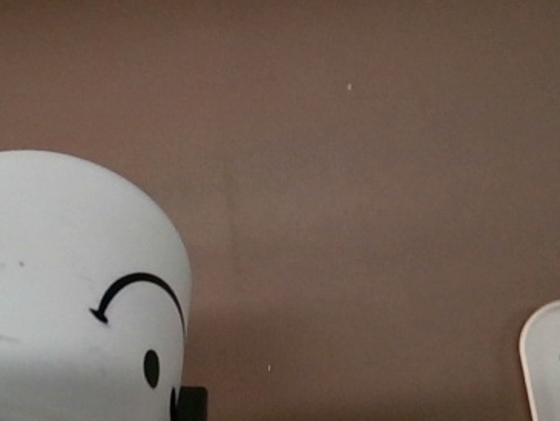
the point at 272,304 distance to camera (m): 0.448
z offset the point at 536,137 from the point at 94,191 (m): 0.320
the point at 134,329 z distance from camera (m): 0.130
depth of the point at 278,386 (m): 0.439
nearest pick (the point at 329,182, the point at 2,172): point at 2,172
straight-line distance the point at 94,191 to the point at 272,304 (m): 0.311
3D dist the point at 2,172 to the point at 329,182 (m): 0.338
